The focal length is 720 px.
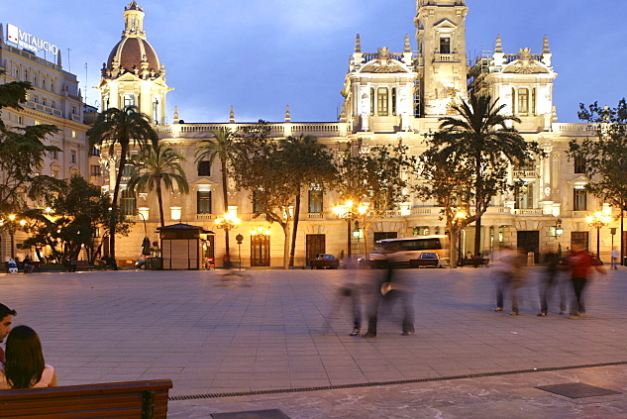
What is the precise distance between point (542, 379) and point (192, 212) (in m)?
55.5

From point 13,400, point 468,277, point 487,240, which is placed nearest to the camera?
point 13,400

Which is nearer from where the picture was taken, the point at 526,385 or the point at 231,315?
the point at 526,385

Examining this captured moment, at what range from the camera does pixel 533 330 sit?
14.6m

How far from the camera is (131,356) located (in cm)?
1098

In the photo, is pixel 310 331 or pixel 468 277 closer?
pixel 310 331

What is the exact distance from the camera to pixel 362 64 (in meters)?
62.6

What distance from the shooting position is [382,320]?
52.0ft

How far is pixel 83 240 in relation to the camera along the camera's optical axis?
159ft

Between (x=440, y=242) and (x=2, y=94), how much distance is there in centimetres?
3275

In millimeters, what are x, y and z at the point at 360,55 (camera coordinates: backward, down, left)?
(-63188, -13518, -4089)

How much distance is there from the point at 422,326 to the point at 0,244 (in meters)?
55.0

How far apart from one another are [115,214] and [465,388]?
4131 cm

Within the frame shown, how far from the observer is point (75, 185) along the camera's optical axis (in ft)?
167

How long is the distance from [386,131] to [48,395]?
193 ft

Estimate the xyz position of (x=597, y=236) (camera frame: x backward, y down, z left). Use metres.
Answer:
(-58.68, 2.10, -22.69)

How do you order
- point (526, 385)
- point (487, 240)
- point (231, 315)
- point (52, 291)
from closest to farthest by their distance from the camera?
point (526, 385) → point (231, 315) → point (52, 291) → point (487, 240)

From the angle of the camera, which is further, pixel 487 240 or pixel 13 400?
pixel 487 240

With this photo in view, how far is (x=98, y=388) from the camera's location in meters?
5.24

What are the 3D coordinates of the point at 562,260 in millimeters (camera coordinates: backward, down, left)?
(-18766, 1278, -6344)

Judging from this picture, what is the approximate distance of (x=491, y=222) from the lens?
61007 mm

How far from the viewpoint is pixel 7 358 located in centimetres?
559

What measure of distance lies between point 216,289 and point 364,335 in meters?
12.6
